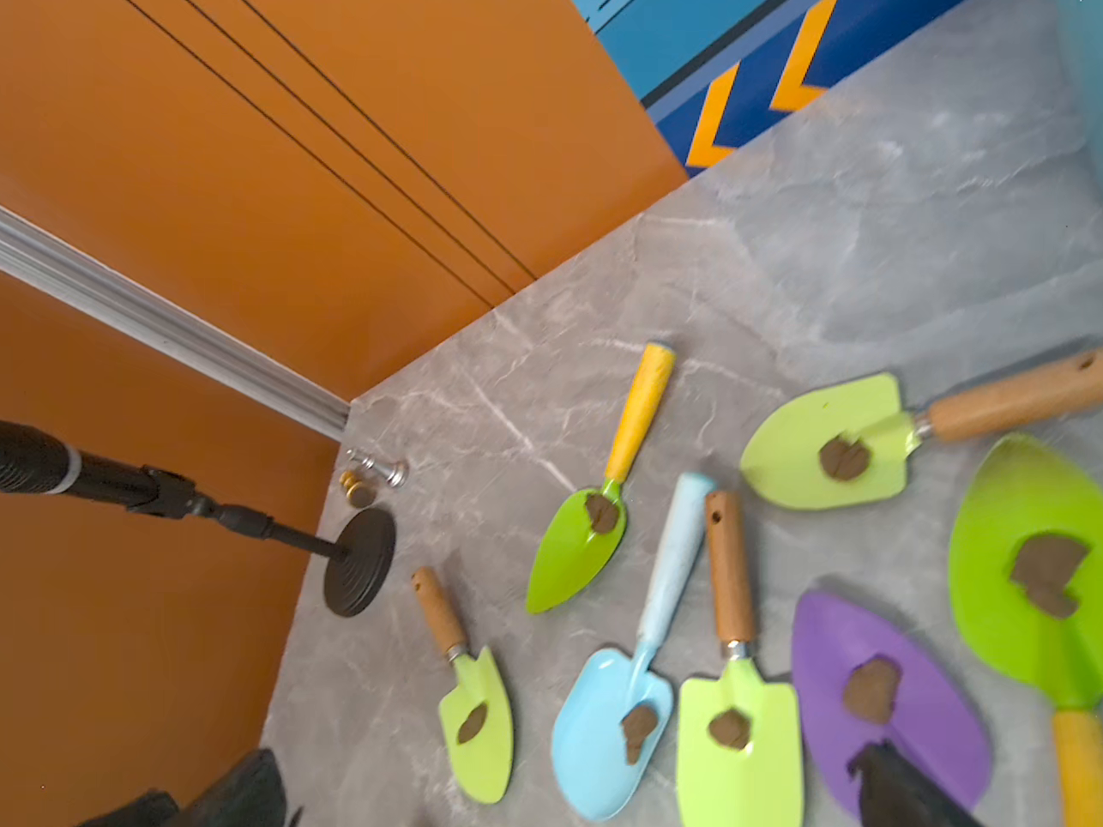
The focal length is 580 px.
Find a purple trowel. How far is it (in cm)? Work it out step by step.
Pixel: (866, 672)
Opposite edges: (806, 741), (944, 673)
Span in the image = √((944 − 806)² + (741 − 673)²) = 154 px
Real span ≈ 7.0 cm
Depth = focal length × real span / span in the image = 580 × 7.0 / 154 = 26.4 cm
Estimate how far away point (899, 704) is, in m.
0.27
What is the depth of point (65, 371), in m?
0.65
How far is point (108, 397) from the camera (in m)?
0.68
